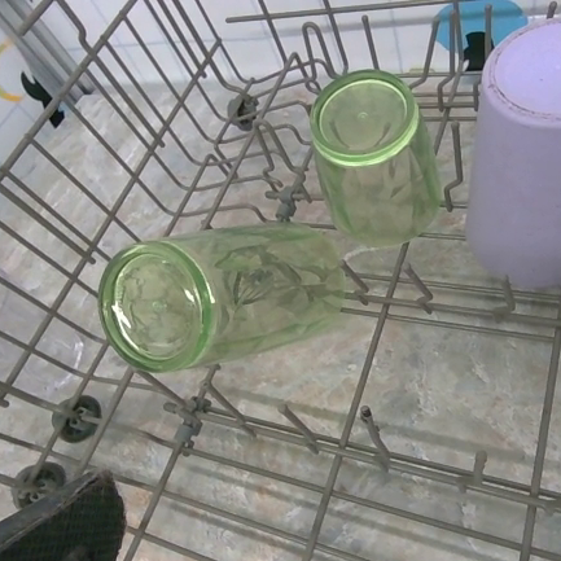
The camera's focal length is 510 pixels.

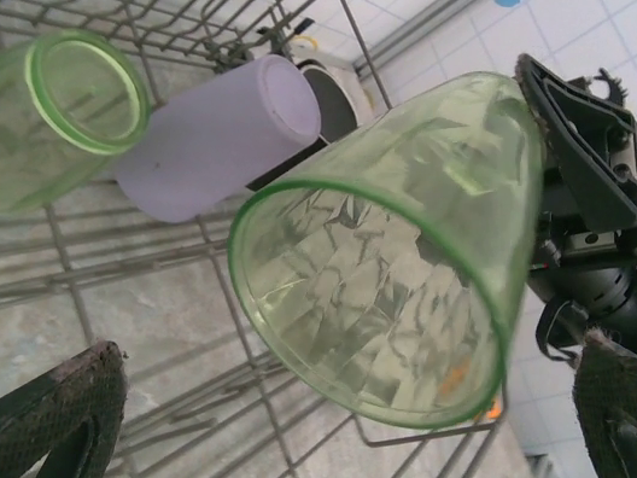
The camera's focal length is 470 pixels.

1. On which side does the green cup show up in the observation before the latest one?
right
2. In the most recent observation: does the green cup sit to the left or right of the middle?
right
